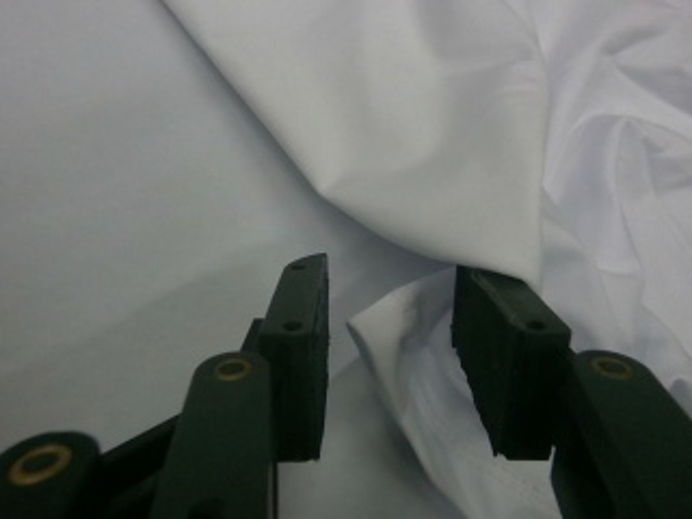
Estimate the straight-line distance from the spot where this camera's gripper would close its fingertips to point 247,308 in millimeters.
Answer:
40

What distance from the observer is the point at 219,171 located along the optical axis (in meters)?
0.134

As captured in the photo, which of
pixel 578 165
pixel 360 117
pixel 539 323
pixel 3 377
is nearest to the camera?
pixel 539 323

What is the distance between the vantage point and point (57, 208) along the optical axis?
122 millimetres

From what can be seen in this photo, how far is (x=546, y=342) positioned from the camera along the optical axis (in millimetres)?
72

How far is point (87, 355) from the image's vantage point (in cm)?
11.3

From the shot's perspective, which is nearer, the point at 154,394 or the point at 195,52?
the point at 154,394

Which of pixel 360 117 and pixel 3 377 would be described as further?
pixel 360 117

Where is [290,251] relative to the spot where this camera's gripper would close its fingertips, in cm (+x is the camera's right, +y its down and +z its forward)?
(-2.7, -0.9, 1.7)

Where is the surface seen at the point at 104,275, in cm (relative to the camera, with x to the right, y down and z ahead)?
(-6.1, 0.4, 12.0)

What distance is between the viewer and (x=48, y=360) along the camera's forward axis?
0.111 m

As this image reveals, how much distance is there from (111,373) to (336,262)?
0.198ft

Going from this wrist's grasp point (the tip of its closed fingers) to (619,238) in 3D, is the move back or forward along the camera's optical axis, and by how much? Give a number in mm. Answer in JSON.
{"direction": "forward", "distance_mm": 28}

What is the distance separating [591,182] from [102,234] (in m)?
0.149

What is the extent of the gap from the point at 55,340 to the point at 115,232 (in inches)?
1.19

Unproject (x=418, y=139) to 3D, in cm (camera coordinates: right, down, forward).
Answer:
(2.0, -3.3, 12.9)

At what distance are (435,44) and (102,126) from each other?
0.343 ft

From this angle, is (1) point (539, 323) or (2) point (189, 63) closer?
(1) point (539, 323)

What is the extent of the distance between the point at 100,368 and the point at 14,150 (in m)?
0.064

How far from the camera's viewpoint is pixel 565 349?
0.072 m

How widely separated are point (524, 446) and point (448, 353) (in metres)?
0.031

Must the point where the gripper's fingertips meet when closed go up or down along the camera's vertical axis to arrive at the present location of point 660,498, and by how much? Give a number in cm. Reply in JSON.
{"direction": "down", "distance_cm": 1.8}

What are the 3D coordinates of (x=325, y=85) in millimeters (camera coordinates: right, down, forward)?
(-6, -50, 135)

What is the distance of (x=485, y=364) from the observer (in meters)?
0.084

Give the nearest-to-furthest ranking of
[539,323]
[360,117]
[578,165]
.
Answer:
[539,323], [360,117], [578,165]

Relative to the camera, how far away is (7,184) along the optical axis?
0.122 m

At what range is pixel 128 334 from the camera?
0.116 metres
